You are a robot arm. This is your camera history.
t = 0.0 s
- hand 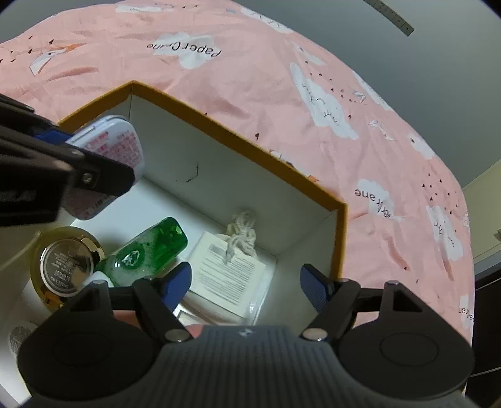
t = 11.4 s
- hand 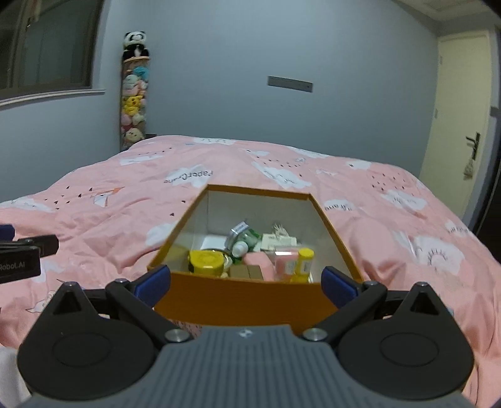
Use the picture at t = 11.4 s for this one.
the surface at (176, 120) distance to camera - 213.0 centimeters
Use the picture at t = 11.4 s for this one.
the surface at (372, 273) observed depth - 34.7 centimeters
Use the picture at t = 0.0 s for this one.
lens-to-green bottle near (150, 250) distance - 16.0 centimeters
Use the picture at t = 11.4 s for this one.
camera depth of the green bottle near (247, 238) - 38.8 centimeters
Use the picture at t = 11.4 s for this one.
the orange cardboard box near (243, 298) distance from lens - 20.8 centimeters
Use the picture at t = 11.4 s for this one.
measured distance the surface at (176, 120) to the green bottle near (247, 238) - 210.2 centimeters
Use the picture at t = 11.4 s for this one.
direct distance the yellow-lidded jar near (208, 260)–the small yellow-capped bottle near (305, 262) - 14.0 centimeters
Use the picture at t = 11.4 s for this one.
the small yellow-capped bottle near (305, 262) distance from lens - 31.3 centimeters
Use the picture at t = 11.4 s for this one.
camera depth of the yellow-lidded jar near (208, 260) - 34.0 centimeters
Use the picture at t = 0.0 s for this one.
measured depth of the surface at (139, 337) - 5.2 centimeters
